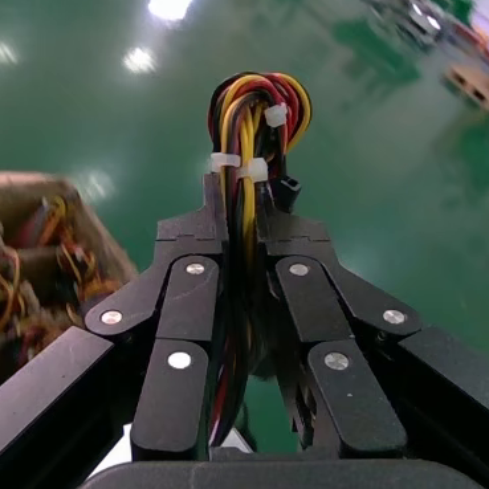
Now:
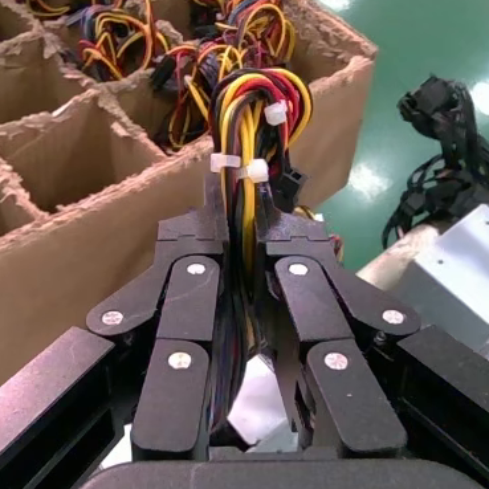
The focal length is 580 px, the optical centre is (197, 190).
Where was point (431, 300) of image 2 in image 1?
out of view
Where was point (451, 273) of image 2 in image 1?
out of view
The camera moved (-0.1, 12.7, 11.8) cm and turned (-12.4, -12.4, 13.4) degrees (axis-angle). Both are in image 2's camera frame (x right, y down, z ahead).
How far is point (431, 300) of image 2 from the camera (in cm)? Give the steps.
In image 1: out of view, so can't triangulate
Estimated depth ≈ 36.5 cm
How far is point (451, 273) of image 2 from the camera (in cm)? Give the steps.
In image 1: out of view, so can't triangulate
Estimated depth ≈ 36.0 cm
